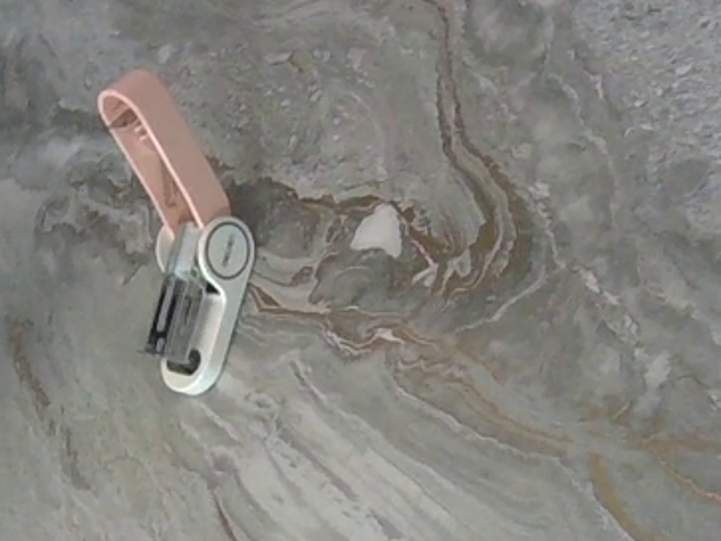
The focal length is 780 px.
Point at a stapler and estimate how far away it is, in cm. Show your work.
Location: (205, 251)
Opposite edges: (158, 80), (216, 381)
Size in the image = sqrt((216 - 158)^2 + (381 - 80)^2) = 307 px
Physical size ≈ 10.6 cm
Distance from the camera = focal length * physical size / size in the image = 780 * 10.6 / 307 = 26.9 cm
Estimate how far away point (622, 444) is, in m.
0.195
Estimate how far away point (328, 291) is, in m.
0.268
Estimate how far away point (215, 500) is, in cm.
27.5
